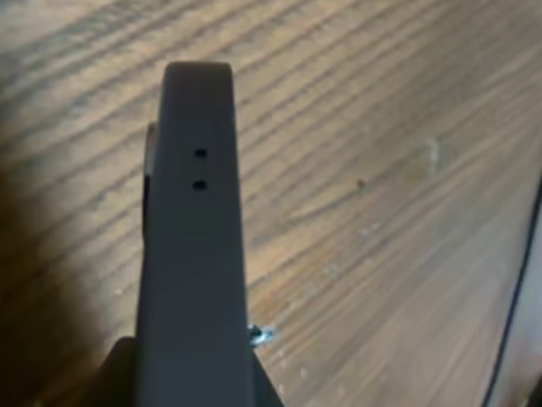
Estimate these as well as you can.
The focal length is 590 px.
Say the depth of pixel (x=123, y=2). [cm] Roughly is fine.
11 centimeters
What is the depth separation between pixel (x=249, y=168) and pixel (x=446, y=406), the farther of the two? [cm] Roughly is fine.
22 centimeters
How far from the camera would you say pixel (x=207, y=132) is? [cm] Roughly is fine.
10 centimeters
